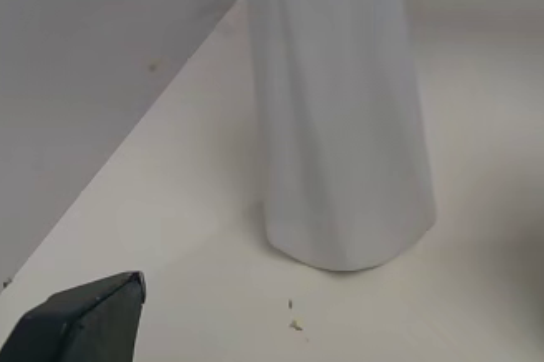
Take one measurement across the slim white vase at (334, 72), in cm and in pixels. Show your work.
Actual size: about 5.7 cm
Edge pixels: (255, 84), (411, 62)
Size in pixels = sqrt((411 - 255)^2 + (84 - 62)^2) = 158 px
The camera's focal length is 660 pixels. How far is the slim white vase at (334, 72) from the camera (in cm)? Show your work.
Depth = focal length * actual size / size in pixels = 660 * 5.7 / 158 = 23.8 cm
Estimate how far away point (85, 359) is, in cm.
7.6
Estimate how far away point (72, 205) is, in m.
0.345
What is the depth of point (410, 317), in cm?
27.0
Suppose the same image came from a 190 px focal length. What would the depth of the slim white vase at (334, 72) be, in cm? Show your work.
Depth = focal length * actual size / size in pixels = 190 * 5.7 / 158 = 6.9 cm
